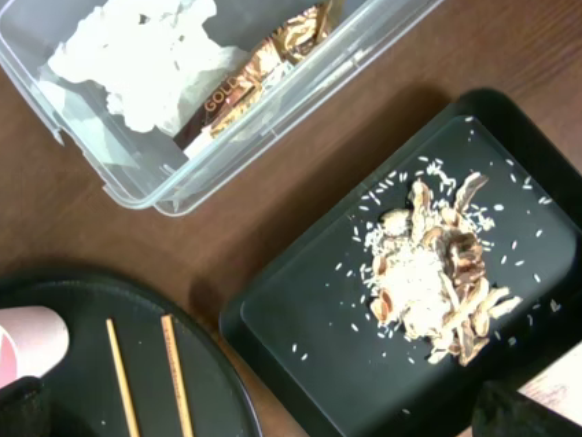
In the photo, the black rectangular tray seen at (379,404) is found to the right of the gripper.
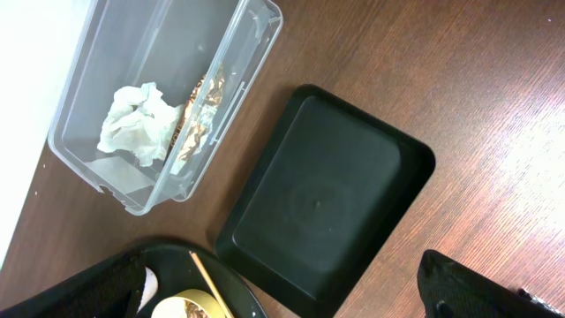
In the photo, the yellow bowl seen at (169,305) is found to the left of the gripper.
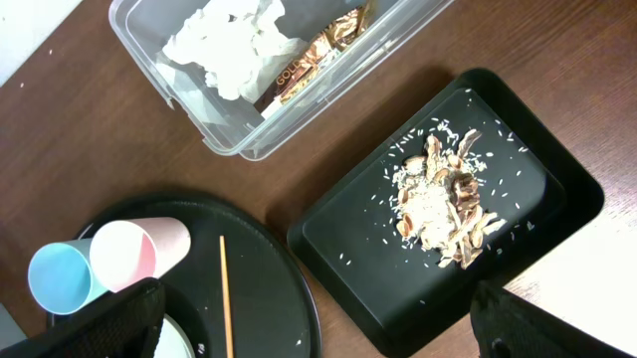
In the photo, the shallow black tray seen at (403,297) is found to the right of the gripper.
